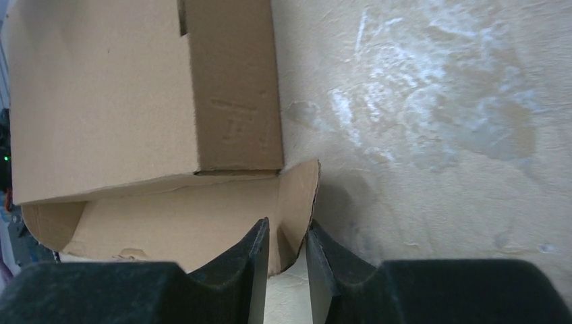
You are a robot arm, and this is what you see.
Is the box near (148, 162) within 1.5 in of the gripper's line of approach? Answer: No.
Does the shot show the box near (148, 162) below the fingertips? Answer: No.
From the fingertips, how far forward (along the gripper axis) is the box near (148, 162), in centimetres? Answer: Roughly 1.7 cm.
